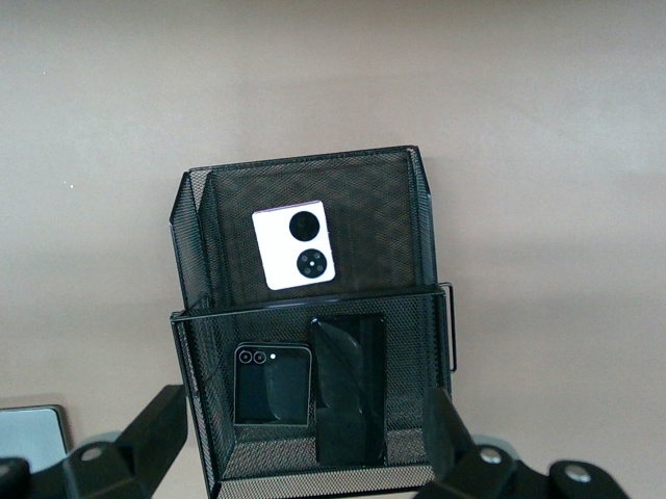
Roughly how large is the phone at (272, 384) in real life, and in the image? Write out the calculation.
Physical size ≈ 7.1 cm
Endpoints: (234, 384), (309, 384)
Size in the image = 309 − 234 = 75 px
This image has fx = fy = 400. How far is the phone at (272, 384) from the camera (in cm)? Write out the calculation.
Distance = focal length × physical size / size in the image = 400 × 7.1 / 75 = 37.9 cm
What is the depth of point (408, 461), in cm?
41.7
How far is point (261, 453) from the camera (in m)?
0.451
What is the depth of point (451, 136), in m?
0.474
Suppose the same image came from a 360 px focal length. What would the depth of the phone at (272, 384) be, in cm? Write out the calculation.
Distance = focal length × physical size / size in the image = 360 × 7.1 / 75 = 34.1 cm
